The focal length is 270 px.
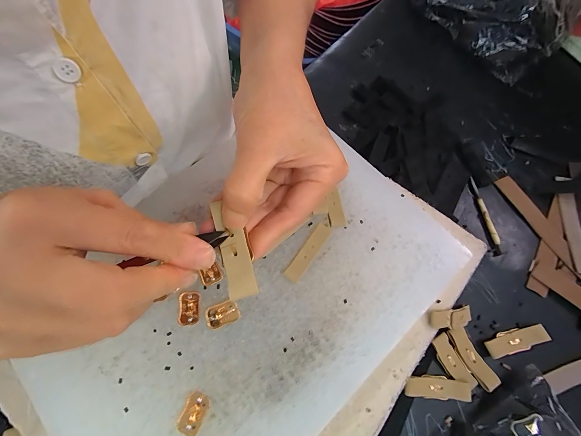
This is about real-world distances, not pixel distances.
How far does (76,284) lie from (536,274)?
15.43 inches

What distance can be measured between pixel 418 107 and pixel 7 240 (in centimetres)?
39.9

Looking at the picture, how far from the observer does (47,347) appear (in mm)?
122

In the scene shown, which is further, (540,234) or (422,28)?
(422,28)

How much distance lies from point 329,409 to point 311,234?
141mm

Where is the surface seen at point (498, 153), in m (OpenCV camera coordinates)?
(0.261, -0.081, 0.344)

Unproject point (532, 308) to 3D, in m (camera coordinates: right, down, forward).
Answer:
(0.249, 0.093, 0.282)

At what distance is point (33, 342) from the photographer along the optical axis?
118mm

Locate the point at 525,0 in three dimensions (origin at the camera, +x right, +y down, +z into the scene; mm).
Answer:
(302, -280, 350)

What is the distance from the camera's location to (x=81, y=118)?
0.564 feet

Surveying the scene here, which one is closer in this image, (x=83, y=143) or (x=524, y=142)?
(x=83, y=143)

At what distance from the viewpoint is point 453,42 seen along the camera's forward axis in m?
0.402

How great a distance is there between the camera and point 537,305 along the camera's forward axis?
0.283 meters

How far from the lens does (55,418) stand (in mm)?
209

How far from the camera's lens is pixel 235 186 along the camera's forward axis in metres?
0.142

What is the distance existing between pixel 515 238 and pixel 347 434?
10.65 inches

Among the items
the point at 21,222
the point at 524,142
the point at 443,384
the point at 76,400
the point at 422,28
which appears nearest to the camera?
the point at 21,222

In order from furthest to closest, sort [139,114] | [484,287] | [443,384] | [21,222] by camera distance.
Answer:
[484,287]
[443,384]
[139,114]
[21,222]

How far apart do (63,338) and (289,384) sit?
0.162 meters

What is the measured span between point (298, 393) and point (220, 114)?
0.255m

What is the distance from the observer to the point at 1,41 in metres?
0.131

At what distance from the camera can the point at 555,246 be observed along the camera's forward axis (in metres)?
0.301

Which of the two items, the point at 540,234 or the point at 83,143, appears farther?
the point at 540,234
